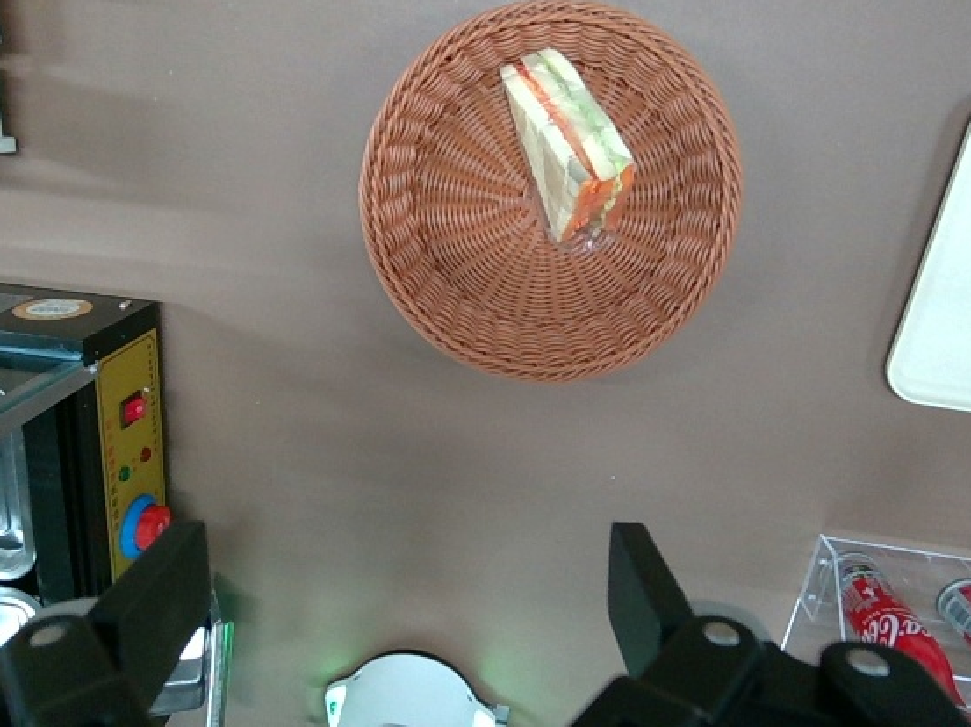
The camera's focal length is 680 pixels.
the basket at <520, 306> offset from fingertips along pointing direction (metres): 0.430
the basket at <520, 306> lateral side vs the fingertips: right
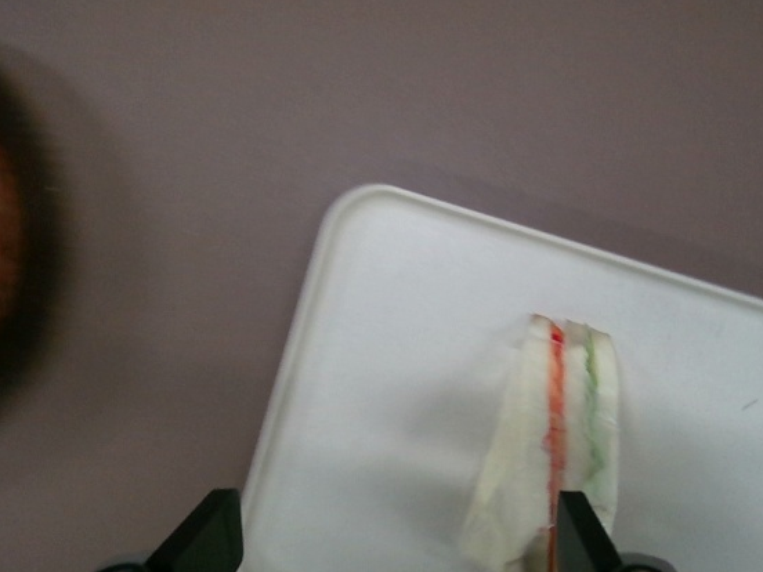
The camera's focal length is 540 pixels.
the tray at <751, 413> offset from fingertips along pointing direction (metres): 0.138
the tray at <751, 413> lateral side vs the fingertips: right
